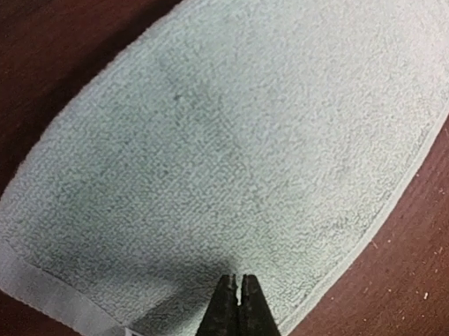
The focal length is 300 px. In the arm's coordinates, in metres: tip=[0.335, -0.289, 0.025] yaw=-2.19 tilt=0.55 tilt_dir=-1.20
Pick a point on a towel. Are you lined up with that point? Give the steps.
Towel: pixel (254, 137)
Spot straight below the gripper: (224, 270)
Error right in the picture ≈ 0.008 m
Error up in the picture ≈ 0.052 m
Picture right, in the arm's axes = (cos(yaw), sin(yaw)) = (cos(-2.19), sin(-2.19)) = (-0.580, -0.814)
Picture up, in the arm's axes = (-sin(yaw), cos(yaw)) = (0.814, -0.580)
Move = error right × picture right + error up × picture up = 0.008 × (-0.580, -0.814) + 0.052 × (0.814, -0.580) = (0.038, -0.037) m
Target = tip + move = (0.335, -0.289) + (0.038, -0.037) = (0.373, -0.326) m
Distance to move = √(0.038² + (-0.037)²) = 0.053 m
Lined up (within 0.02 m)? 0.053 ≥ 0.02, so no
